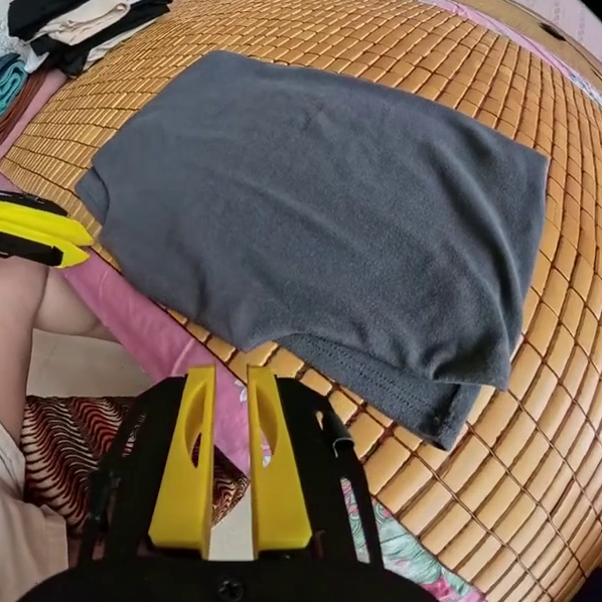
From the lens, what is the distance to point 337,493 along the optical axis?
62 millimetres

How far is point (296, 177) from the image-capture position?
239 mm

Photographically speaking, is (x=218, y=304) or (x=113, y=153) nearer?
(x=218, y=304)

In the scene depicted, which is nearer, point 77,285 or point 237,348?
point 237,348

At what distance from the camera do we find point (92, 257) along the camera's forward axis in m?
0.25

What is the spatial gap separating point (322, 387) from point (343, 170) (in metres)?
0.18

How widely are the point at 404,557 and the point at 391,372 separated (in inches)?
5.48

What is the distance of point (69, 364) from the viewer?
818 mm

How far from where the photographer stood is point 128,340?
229 millimetres

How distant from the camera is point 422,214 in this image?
0.22 meters

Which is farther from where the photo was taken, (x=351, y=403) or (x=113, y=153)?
(x=113, y=153)

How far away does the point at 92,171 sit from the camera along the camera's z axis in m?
0.29

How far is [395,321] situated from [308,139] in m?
0.18

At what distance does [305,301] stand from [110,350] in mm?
933

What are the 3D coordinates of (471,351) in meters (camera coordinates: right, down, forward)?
(0.118, 0.028, 0.177)

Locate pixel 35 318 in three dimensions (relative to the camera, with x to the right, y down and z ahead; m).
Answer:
(-0.399, 0.003, 0.305)

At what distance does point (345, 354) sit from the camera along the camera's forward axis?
18.8cm

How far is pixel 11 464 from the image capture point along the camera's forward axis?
0.536 feet

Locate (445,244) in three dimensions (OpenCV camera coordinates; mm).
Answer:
(111, -47, 208)

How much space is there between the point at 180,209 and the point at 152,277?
0.07m

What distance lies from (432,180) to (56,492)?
0.49 m
